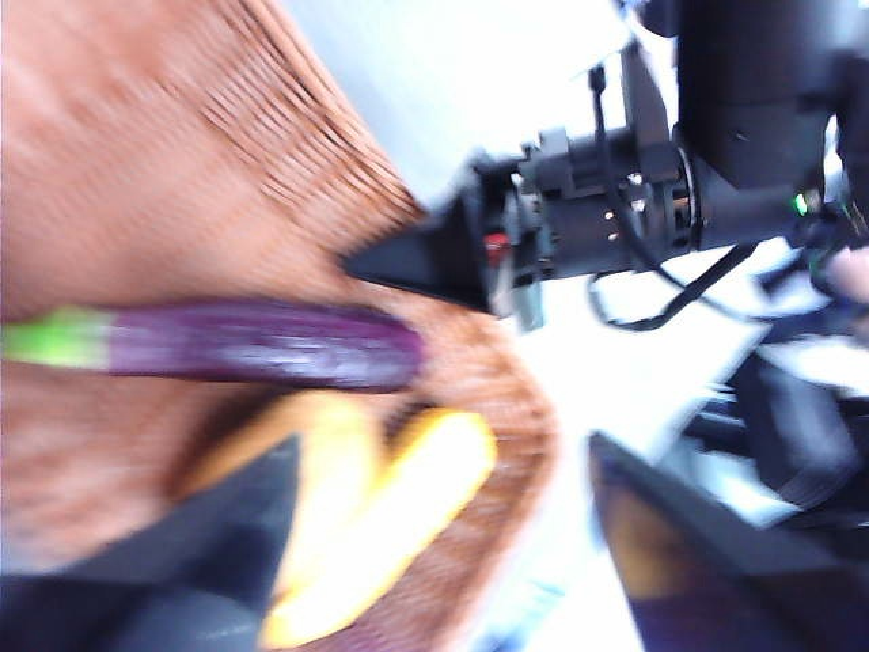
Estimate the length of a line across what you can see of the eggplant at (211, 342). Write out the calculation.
Real span ≈ 3.4 cm
Endpoints: (209, 379), (214, 300)
Span in the image = √((214 - 209)² + (379 - 300)²) = 79 px
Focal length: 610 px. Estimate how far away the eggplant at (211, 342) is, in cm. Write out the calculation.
Depth = focal length × real span / span in the image = 610 × 3.4 / 79 = 26.3 cm
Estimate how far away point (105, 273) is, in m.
0.26
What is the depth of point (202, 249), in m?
0.28
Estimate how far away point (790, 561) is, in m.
0.06
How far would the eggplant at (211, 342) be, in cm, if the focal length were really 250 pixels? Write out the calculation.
Depth = focal length × real span / span in the image = 250 × 3.4 / 79 = 10.8 cm
